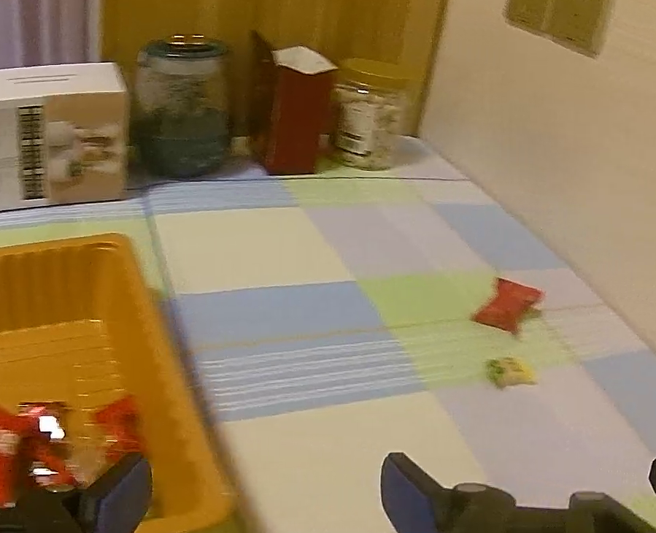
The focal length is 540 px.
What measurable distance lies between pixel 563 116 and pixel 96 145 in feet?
1.787

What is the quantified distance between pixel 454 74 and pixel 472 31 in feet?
0.261

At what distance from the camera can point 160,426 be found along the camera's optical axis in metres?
0.296

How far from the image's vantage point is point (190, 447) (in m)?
0.262

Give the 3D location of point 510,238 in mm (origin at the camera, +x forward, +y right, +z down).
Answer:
(659, 229, -39)

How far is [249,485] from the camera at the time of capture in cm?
31.6

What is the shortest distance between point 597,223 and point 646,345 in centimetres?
15.2

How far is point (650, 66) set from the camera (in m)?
0.485

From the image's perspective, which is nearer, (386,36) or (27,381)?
(27,381)

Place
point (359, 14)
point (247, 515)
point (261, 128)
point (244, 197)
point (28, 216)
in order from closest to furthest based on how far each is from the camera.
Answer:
point (247, 515) < point (28, 216) < point (244, 197) < point (261, 128) < point (359, 14)

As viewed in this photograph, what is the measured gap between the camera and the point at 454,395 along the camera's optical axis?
0.415 m

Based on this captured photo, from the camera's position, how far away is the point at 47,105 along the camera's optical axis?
48.8 cm

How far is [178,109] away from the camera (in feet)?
1.933

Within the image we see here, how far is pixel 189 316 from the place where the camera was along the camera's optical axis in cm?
44.2

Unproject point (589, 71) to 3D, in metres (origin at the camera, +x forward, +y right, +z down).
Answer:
(0.565, 0.313, -0.235)

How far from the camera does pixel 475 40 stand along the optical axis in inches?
29.07

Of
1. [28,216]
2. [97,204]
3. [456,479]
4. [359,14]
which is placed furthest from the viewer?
[359,14]

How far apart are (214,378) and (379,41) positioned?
59.8cm

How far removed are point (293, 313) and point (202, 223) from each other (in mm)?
168

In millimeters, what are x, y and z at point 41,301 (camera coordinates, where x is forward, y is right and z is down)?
(389, -226, 24)

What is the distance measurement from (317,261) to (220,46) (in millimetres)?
281

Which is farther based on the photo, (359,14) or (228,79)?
(359,14)

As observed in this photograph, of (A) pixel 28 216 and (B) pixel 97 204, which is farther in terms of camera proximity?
(B) pixel 97 204
